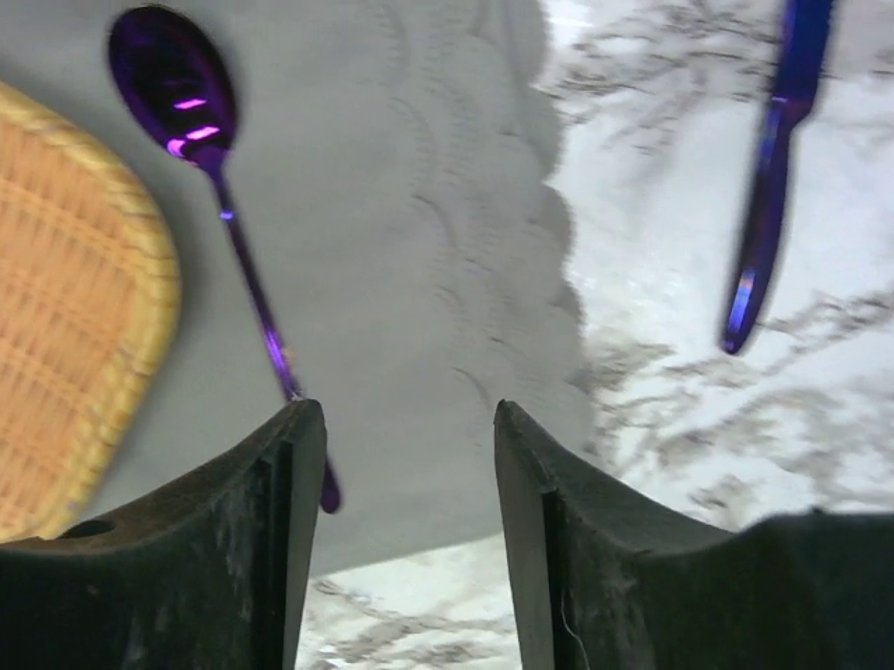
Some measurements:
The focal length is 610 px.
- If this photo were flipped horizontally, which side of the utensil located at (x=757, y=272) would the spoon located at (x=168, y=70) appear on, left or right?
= right
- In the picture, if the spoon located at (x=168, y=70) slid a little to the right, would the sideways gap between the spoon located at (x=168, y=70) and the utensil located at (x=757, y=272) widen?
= no
